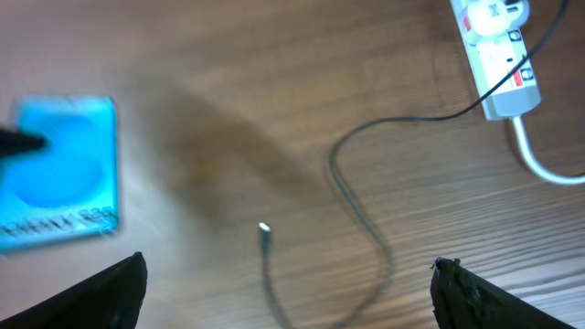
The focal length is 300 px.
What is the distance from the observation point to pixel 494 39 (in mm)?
375

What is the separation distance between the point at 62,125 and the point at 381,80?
14.51 inches

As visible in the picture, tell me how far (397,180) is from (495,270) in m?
0.171

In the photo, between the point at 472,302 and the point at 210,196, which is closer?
the point at 472,302

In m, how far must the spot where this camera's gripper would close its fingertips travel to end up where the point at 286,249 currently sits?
0.318

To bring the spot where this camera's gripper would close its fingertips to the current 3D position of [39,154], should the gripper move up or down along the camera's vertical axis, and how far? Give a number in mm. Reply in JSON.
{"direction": "up", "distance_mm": 41}

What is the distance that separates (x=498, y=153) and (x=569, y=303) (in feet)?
0.683

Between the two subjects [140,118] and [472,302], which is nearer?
[472,302]

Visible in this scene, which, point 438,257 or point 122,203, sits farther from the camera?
point 122,203

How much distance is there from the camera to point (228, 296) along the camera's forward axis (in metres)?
0.401

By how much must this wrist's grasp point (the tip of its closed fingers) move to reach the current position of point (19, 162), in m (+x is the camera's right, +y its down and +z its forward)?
(-0.191, -0.036, 0.113)

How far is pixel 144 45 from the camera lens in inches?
17.33

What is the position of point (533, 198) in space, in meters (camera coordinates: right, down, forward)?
(0.323, 0.047, 0.389)

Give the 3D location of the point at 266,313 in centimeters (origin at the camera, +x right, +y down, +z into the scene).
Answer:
(-3.1, 20.2, 39.6)

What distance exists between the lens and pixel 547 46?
0.407 m

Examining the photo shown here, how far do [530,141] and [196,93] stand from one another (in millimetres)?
468

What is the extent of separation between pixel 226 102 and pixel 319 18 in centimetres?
18.2

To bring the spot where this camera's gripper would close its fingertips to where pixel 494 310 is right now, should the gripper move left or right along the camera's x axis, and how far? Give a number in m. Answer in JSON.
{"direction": "right", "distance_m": 0.047}

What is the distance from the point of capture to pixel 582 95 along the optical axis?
0.398 metres

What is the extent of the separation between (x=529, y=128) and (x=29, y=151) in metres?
0.546

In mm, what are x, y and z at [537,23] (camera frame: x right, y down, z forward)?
(347, -196, 411)

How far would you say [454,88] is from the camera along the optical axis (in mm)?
409

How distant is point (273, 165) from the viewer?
0.413 m

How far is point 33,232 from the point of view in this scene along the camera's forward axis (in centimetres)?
18.4

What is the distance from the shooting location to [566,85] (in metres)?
0.401
